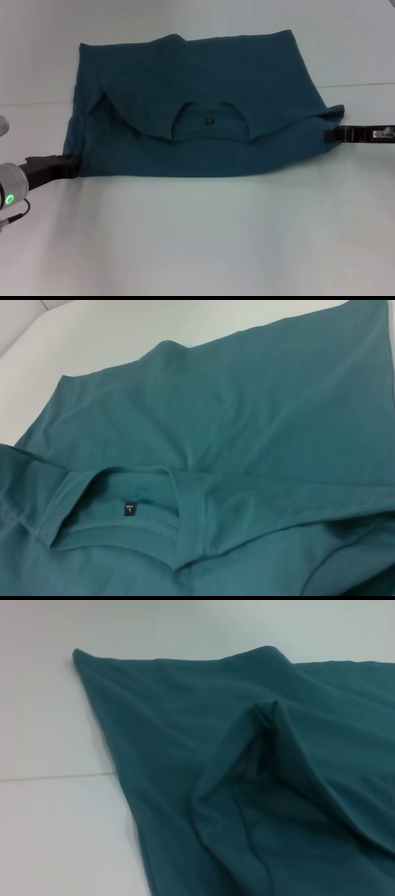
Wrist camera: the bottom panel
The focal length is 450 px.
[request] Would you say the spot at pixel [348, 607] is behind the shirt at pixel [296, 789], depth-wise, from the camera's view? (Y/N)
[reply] Y
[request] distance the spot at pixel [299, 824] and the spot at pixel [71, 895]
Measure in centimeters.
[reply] Straight line: 16 centimeters.
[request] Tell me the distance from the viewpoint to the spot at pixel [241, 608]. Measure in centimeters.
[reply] 74 centimeters or so.
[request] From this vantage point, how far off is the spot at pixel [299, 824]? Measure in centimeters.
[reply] Looks like 31 centimeters.
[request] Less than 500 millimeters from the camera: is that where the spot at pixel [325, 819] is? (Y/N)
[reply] Y
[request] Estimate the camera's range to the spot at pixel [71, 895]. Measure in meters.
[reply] About 0.23 meters from the camera.
